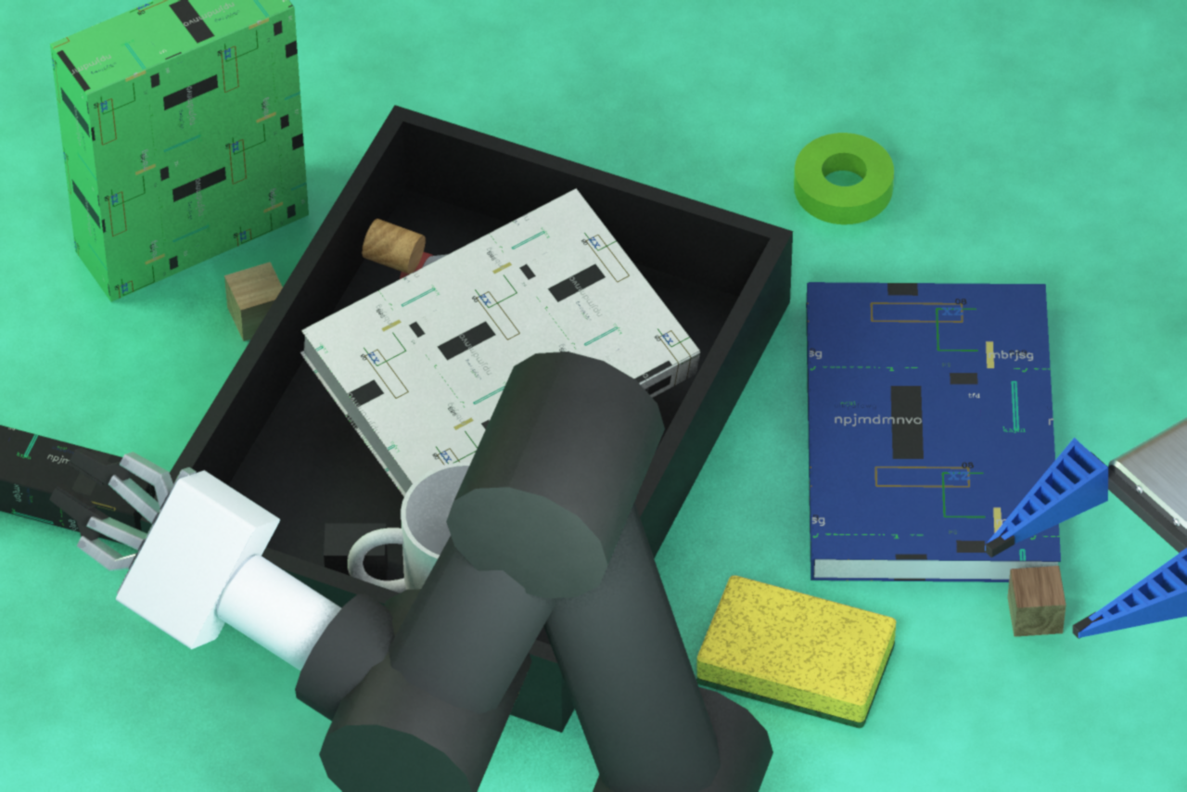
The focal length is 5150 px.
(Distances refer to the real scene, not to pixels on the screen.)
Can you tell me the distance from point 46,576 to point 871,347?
58.3 cm

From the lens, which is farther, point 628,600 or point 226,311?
point 226,311

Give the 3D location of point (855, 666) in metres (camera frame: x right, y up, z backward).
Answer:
(0.170, -0.176, -3.352)

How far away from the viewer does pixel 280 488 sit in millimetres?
3480

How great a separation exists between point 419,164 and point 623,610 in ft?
2.23

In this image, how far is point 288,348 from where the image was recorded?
11.525 feet

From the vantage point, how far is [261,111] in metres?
3.53

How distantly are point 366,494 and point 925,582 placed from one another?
15.02 inches

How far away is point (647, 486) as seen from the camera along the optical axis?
11.116 ft

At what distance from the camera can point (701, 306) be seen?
11.748 feet

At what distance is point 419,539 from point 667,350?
221 millimetres

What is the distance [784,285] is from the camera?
3.56 m

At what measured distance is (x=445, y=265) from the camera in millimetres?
3501

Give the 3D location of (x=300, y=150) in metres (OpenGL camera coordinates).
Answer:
(-0.203, 0.171, -3.584)

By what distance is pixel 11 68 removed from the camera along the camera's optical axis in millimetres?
3730

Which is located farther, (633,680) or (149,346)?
(149,346)

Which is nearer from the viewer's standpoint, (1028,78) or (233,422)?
(233,422)

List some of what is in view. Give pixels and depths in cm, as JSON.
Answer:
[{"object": "cube", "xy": [251, 297], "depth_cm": 354.7}, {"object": "cylinder", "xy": [393, 246], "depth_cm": 353.4}]
